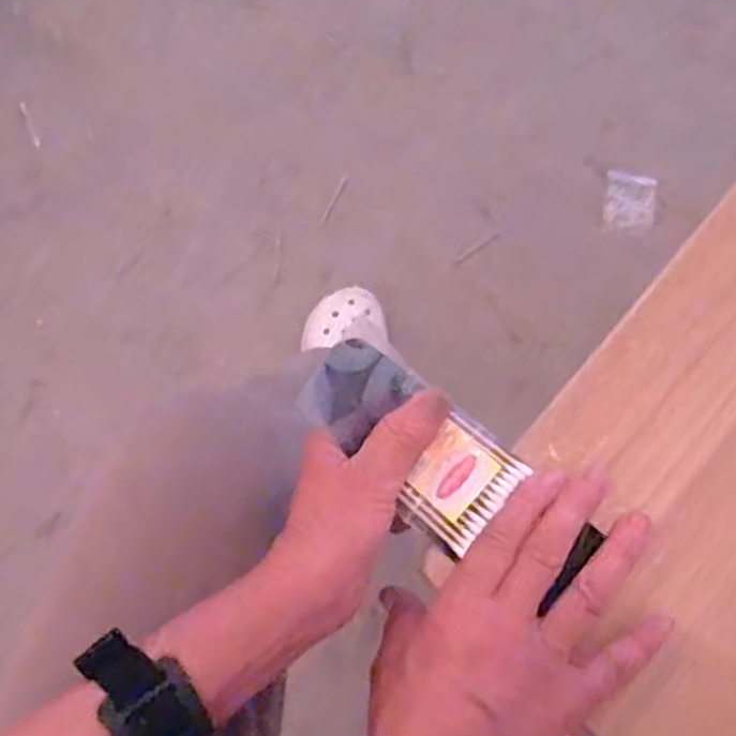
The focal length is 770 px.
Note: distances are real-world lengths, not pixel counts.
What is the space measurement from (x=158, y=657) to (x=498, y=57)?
39.30 inches

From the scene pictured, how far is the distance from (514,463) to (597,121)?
80.2 cm

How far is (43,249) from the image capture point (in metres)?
0.95

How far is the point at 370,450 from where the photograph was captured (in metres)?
0.39

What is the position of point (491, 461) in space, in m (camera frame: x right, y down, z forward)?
(0.064, 0.048, 0.404)

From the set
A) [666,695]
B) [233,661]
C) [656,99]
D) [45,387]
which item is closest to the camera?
[233,661]

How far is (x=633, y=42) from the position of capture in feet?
3.57

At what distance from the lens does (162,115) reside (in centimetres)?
103.7

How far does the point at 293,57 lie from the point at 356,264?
0.33 metres

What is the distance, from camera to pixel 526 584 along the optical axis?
37.4cm

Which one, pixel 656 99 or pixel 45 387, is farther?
pixel 656 99

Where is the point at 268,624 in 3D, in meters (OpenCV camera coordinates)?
(-0.045, 0.116, 0.353)

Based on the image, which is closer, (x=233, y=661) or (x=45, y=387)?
(x=233, y=661)

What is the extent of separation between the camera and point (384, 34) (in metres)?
1.09

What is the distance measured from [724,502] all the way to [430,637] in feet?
0.57

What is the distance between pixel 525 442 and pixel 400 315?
21.60 inches

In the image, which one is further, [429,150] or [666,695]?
[429,150]

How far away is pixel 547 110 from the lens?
1075 mm

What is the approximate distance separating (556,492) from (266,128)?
0.79m

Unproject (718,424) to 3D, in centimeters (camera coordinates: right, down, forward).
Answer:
(18.9, 3.0, 42.1)

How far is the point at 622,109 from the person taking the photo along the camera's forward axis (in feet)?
3.49

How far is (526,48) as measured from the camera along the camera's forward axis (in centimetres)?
110.7

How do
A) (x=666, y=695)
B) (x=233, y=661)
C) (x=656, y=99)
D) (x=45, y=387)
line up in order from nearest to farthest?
(x=233, y=661) → (x=666, y=695) → (x=45, y=387) → (x=656, y=99)
